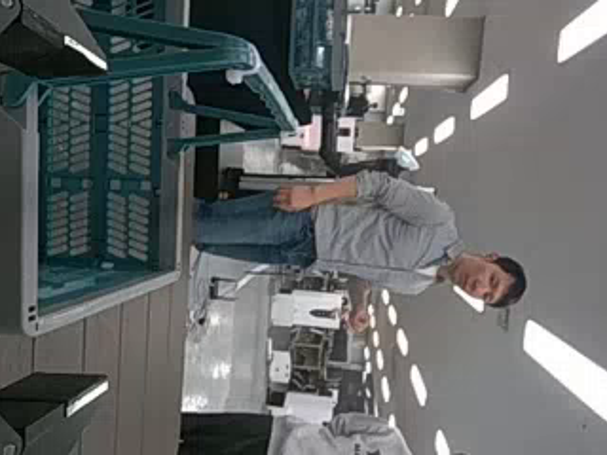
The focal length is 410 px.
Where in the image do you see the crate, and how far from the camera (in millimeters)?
(91, 171), 401 millimeters

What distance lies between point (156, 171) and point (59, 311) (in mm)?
176

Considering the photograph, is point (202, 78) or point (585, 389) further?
point (585, 389)

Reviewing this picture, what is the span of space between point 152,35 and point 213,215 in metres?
1.434

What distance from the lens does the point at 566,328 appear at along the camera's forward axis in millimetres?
2981

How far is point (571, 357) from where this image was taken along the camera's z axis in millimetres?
2886

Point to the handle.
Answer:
[167,63]

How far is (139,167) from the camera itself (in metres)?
0.394

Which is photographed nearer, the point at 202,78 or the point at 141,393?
the point at 141,393

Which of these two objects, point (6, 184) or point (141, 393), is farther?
point (141, 393)

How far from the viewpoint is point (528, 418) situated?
10.738 feet

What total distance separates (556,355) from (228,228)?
9.178ft

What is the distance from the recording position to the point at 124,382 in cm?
60.4

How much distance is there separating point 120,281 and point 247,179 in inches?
85.24

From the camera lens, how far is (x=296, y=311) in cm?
746.6

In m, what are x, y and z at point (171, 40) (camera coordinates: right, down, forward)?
(-0.063, -0.089, 0.196)

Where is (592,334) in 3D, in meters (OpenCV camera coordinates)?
(1.937, 0.720, 2.714)

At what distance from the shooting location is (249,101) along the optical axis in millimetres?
2283

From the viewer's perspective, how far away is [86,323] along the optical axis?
1.682 feet
